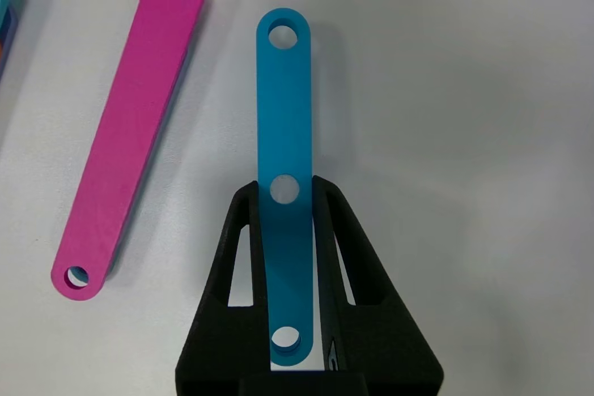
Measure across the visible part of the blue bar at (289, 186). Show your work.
Actual size ≈ 1.8 cm
Edge pixels: (259, 187), (311, 186)
Apparent size = √((311 - 259)² + (187 - 186)²) = 52 px
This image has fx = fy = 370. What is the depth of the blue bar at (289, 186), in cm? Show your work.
Depth = focal length · actual size / apparent size = 370 · 1.8 / 52 = 12.8 cm
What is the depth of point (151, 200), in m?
0.147
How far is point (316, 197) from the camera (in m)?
0.123
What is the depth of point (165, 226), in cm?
14.8
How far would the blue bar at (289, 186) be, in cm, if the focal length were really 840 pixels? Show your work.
Depth = focal length · actual size / apparent size = 840 · 1.8 / 52 = 29.1 cm
